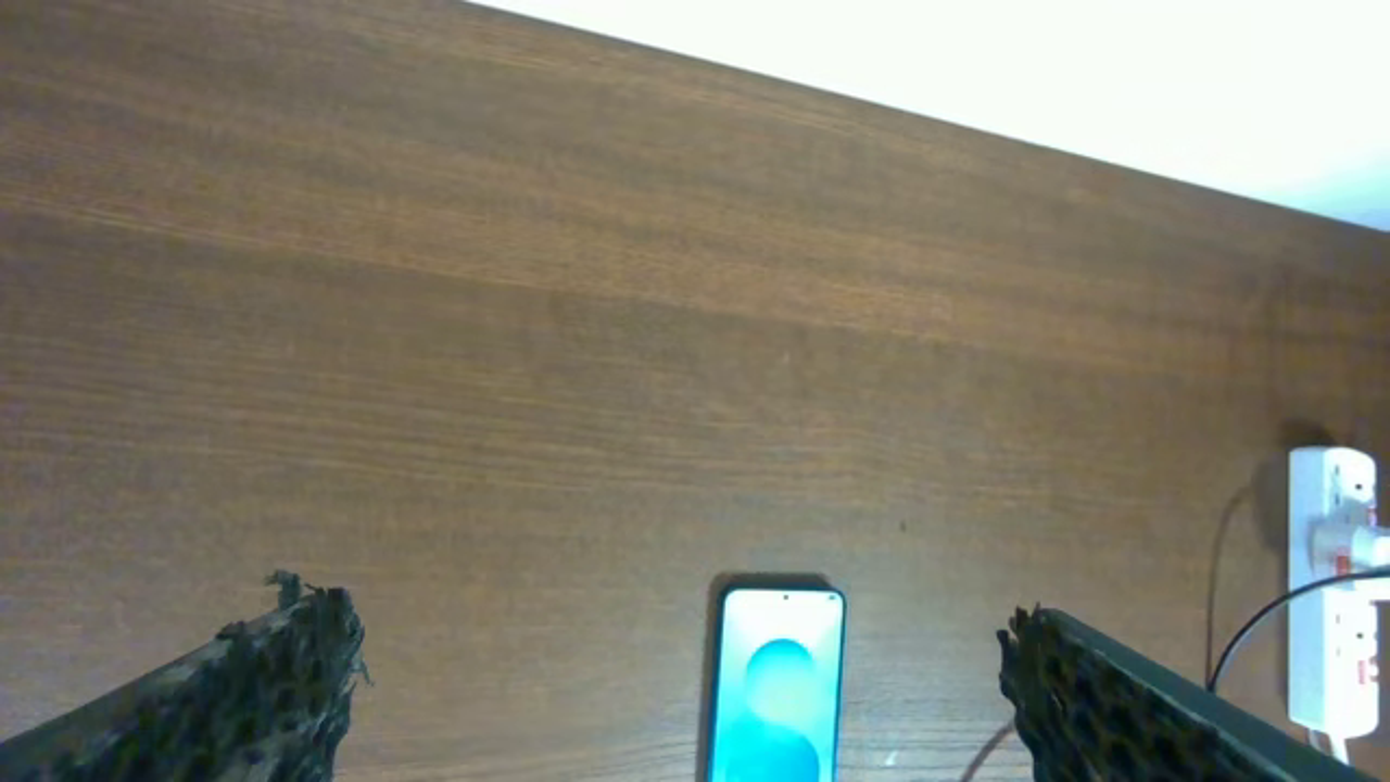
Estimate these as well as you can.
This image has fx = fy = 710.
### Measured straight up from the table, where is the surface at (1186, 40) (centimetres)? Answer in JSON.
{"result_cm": 12.2}

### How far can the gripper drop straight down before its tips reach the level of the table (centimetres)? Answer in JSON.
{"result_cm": 28.7}

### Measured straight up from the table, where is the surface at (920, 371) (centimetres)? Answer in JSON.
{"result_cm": 0.0}

